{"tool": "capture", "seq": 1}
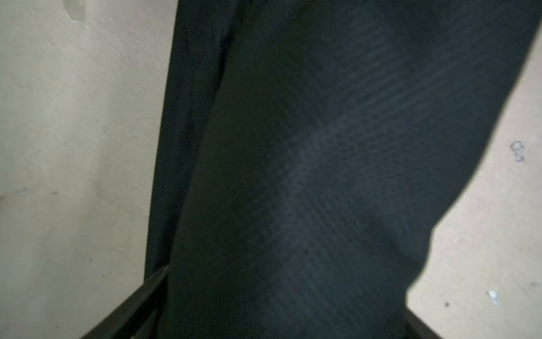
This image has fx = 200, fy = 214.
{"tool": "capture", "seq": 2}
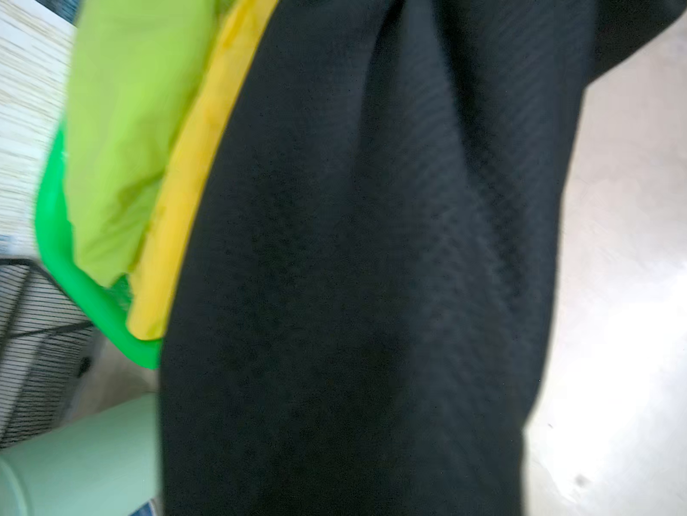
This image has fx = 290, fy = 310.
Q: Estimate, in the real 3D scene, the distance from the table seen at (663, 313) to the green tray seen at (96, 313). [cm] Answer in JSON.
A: {"value_cm": 45.1}
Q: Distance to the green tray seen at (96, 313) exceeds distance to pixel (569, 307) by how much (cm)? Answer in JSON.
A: {"value_cm": 4.2}
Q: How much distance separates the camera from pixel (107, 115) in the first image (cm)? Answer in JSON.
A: {"value_cm": 11.0}
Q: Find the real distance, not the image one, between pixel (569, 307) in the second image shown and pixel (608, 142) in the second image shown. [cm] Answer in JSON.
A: {"value_cm": 12.3}
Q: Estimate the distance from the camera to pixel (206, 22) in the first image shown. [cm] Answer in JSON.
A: {"value_cm": 9.8}
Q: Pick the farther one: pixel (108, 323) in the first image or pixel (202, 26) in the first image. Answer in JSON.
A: {"value": "pixel (202, 26) in the first image"}
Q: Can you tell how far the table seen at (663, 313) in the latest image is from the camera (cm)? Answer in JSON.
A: {"value_cm": 20.0}
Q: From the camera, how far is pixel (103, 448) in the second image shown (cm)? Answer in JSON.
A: {"value_cm": 28.0}
